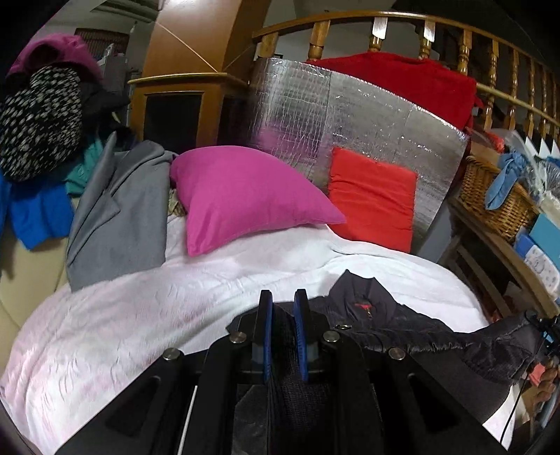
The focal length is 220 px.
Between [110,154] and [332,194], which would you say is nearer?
[110,154]

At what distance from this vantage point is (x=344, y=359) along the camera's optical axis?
0.067 meters

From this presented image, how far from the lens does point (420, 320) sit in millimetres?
395

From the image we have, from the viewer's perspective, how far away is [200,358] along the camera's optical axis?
0.072m

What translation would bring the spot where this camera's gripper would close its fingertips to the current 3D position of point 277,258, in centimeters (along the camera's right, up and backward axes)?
(-0.5, -1.3, -38.4)

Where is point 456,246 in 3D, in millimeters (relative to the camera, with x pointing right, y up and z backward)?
(985, -41, -897)

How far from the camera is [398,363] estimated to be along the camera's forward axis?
2.42 inches

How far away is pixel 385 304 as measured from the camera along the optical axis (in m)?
0.430

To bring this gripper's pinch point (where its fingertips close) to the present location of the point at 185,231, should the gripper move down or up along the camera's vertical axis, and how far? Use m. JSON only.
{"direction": "up", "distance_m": 0.053}

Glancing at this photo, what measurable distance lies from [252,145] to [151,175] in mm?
522

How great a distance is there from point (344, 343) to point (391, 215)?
2.613ft

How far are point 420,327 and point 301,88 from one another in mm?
894

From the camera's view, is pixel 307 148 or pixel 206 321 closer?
pixel 206 321

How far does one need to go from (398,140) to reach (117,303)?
107.7 cm

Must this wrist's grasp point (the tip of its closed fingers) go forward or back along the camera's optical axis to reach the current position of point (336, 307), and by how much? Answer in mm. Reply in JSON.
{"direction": "forward", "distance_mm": 271}

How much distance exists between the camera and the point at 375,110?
0.699m

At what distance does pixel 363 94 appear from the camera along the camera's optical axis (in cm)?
67.1

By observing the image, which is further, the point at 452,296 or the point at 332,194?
the point at 332,194

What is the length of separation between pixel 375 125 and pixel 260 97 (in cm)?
48.6

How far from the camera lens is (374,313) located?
0.402 m

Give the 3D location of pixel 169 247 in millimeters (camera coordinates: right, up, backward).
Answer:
(-265, -20, -470)

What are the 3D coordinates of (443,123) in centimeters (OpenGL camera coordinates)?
(71.9, 50.8, -62.9)

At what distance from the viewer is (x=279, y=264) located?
20.25 inches

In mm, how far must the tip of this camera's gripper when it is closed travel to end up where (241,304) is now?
282

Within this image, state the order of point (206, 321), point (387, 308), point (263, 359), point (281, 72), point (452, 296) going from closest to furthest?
point (263, 359)
point (206, 321)
point (387, 308)
point (452, 296)
point (281, 72)

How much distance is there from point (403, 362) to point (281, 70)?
0.939 m

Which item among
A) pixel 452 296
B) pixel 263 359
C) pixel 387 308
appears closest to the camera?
pixel 263 359
